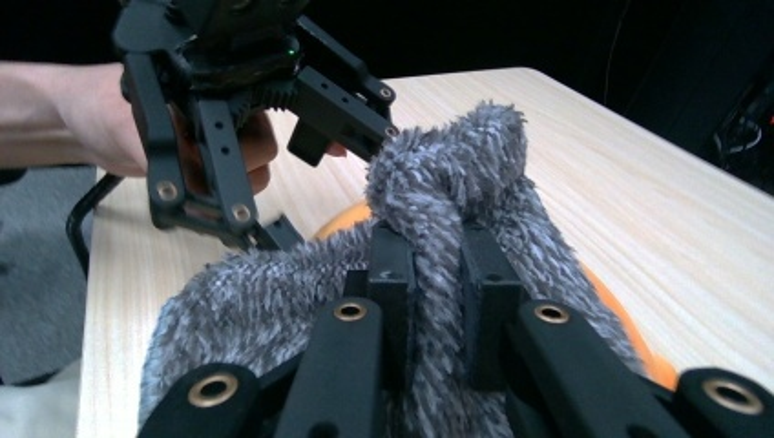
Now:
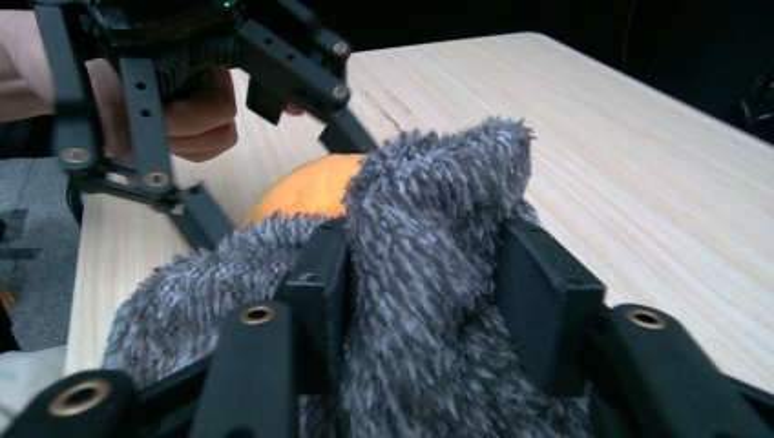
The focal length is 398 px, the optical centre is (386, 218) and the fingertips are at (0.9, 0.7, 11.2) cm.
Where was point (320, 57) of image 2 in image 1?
[366, 100]
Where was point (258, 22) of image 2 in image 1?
[314, 69]
